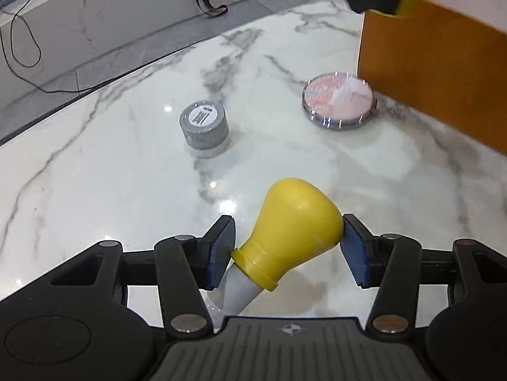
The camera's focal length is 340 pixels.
> After rotating the image 360 degrees, is the yellow bulb-shaped toy on the left or right of the grey tape roll?
right
> In a pixel editor, which arrow, right or left, would you hold to drag a marker placed on the grey tape roll over to the yellow bulb-shaped toy?
right
> Suppose a robot drags the orange box at 473,73 a little to the right. Relative to the image, is that away from the centre or toward the centre?
away from the centre
> A caption banner slides in from one edge of the photo. From which edge, top or bottom, must it come to cover the yellow bulb-shaped toy before the grey tape roll?
bottom
> Which way should the camera turn, right or left, for the round pink-lidded tin at 339,102 to still be visible after whatever is at the centre of the current view has left the frame?
right
> After turning the picture upside down, would the yellow bulb-shaped toy end up nearer the bottom edge than the grey tape roll?
no
